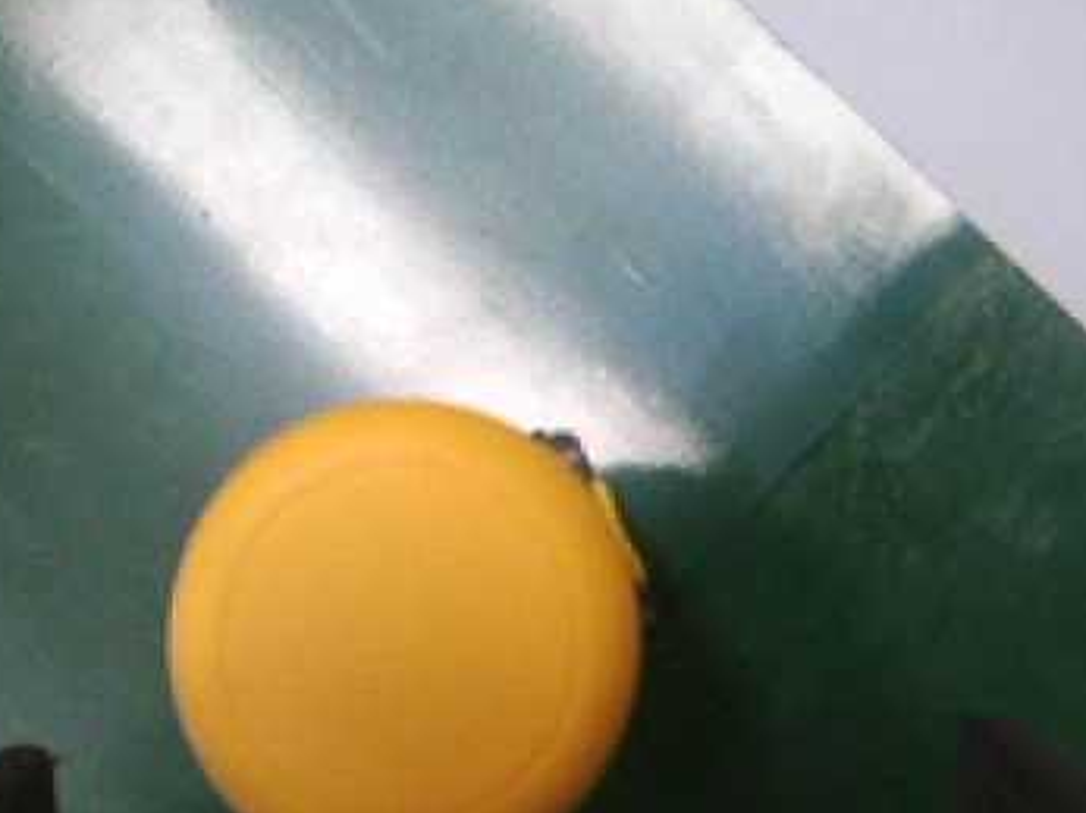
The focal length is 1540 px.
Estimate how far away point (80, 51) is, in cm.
20.4
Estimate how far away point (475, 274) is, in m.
0.200
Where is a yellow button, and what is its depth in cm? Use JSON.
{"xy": [403, 601], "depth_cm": 12.4}
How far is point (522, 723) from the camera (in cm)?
12.3
